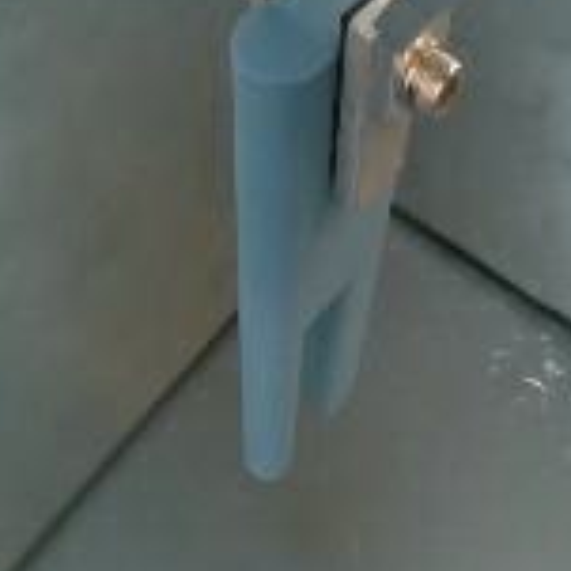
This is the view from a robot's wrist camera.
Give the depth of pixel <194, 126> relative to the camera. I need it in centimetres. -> 39.1 centimetres or so.
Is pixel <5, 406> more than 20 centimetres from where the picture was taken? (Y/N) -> Y
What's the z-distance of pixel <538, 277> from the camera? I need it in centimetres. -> The depth is 39.1 centimetres.
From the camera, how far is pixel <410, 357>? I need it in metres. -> Around 0.385 metres.
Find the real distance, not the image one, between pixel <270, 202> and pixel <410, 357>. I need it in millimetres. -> 270 millimetres
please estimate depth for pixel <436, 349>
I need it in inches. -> About 15.2 inches from the camera.
